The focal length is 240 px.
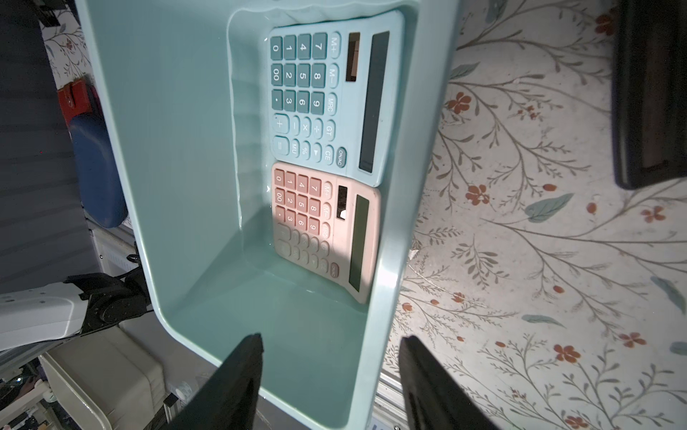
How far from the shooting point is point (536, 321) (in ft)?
0.757

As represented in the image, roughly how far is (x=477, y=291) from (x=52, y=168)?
2.627ft

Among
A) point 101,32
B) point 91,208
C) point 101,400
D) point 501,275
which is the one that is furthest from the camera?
point 101,400

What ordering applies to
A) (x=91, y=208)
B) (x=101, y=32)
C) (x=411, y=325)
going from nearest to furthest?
(x=101, y=32) < (x=411, y=325) < (x=91, y=208)

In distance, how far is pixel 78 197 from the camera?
0.561 meters

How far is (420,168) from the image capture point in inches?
3.68

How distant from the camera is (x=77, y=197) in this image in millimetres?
559

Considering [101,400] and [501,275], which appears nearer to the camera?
[501,275]

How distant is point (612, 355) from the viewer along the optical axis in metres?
0.213

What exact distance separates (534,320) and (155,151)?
36.8 cm

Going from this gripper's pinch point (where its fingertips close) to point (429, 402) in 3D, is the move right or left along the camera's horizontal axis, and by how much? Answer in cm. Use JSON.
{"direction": "right", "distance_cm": 3.0}

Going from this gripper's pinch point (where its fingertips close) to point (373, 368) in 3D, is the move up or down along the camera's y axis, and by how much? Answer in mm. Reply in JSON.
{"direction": "down", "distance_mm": 35}

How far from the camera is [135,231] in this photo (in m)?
0.202

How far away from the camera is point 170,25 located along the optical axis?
0.591 feet

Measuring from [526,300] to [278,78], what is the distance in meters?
0.313

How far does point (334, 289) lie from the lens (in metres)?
0.282

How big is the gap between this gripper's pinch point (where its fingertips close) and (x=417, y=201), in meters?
0.064

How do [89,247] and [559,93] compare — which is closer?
[559,93]

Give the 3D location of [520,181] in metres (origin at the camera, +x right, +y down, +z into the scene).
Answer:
(0.158, -0.023, 0.202)

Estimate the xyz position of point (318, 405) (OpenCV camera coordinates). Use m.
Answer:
(-0.011, 0.133, 0.178)

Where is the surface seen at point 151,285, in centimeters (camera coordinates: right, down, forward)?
(-16.6, 6.4, 22.0)

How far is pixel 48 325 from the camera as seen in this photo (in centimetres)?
32.9

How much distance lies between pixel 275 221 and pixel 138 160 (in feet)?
0.493

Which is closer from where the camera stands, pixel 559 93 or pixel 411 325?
pixel 559 93

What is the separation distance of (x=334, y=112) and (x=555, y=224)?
0.209m

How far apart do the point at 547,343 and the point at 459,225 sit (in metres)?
0.136

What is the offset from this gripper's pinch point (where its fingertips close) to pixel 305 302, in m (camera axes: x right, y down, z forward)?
(-0.032, 0.045, 0.175)
